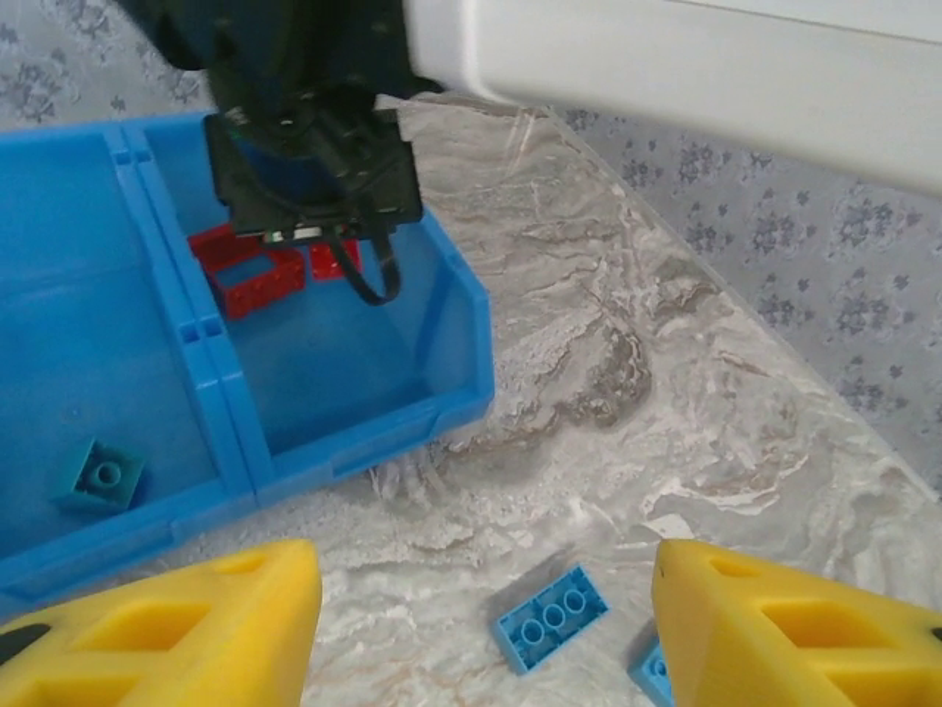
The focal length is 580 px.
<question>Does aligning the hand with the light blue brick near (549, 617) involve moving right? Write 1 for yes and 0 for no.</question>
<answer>1</answer>
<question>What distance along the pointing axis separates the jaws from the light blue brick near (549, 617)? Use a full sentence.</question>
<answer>Along the tool axis, the light blue brick near (549, 617) sits beyond the tool tip by 0.170 meters.</answer>
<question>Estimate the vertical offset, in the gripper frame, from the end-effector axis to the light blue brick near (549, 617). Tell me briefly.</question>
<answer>Move 0.214 meters down.</answer>
